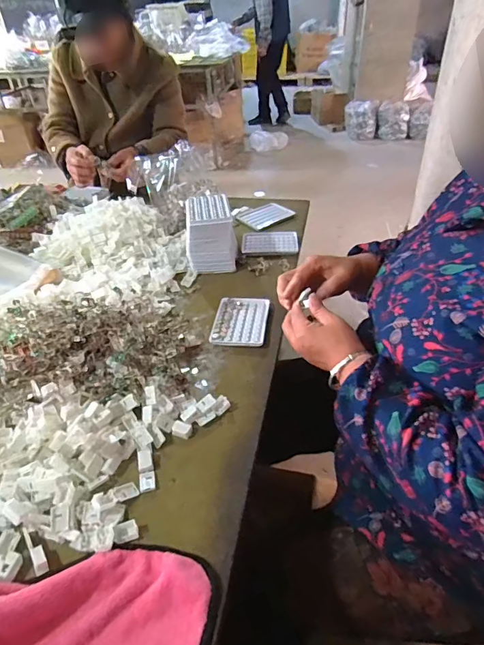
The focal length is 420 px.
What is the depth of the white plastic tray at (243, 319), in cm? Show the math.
Edge pixels: (213, 322), (268, 321)
True size ≈ 10.1 cm
Apparent size = √((268 − 213)² + (322 − 321)²) = 55 px
Distance = focal length × true size ÷ apparent size = 420 × 10.1 ÷ 55 = 77.1 cm
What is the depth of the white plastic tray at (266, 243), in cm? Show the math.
Edge pixels: (240, 245), (299, 244)
True size ≈ 13.8 cm
Apparent size = √((299 − 240)² + (245 − 244)²) = 59 px
Distance = focal length × true size ÷ apparent size = 420 × 13.8 ÷ 59 = 98.2 cm
